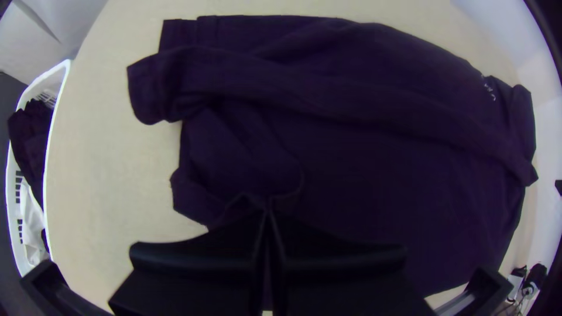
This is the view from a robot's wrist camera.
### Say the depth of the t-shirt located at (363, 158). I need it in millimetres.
150 mm

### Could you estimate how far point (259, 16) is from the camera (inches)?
6.4 in

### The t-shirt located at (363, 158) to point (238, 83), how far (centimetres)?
11.2 cm

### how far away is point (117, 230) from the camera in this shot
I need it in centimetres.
15.3 cm

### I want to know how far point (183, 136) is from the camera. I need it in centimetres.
16.1 cm

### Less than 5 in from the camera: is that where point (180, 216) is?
No

